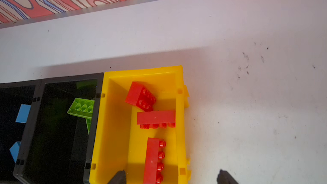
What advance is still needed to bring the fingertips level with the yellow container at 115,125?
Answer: Still 11.9 cm.
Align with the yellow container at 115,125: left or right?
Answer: Left.
